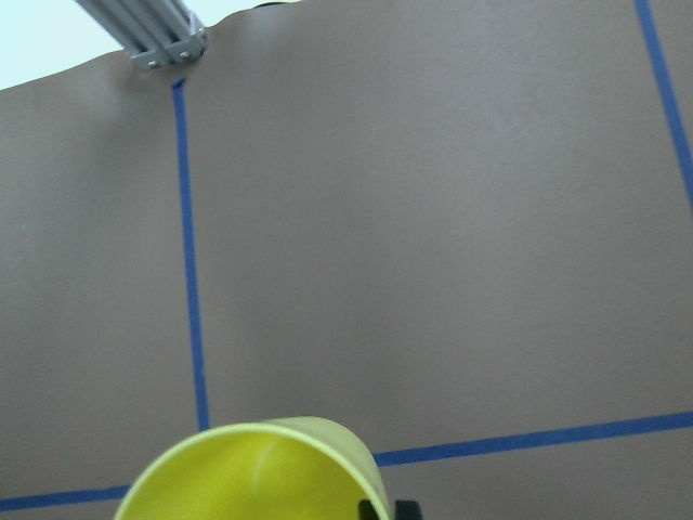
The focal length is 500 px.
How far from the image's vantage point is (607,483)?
34.1cm

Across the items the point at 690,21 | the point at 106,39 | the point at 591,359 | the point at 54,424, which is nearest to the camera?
the point at 591,359

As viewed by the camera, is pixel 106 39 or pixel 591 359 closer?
pixel 591 359

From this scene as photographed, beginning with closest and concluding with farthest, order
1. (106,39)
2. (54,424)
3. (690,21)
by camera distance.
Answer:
(690,21)
(54,424)
(106,39)

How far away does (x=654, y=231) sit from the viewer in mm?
366

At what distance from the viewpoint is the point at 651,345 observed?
35.2 cm

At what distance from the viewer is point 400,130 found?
0.421m

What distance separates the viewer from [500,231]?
1.273 feet

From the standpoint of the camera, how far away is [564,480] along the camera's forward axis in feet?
1.137

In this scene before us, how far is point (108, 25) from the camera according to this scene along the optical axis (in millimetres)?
424

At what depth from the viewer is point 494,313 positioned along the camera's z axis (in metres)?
0.378

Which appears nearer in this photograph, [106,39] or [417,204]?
[417,204]

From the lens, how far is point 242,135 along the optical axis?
17.70 inches

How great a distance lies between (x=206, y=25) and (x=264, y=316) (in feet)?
0.934

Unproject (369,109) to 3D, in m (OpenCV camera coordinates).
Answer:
(0.020, -0.128, 0.430)

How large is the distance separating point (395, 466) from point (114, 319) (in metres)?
0.270

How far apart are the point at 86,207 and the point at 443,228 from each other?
1.082 feet

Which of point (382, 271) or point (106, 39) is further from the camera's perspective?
point (106, 39)

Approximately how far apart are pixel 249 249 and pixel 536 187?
23.9 centimetres

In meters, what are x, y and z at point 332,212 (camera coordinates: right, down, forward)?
(-0.012, -0.038, 0.419)

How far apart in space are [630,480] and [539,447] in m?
0.061

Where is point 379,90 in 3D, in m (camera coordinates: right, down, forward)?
(0.028, -0.145, 0.432)

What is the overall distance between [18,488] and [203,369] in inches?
7.64
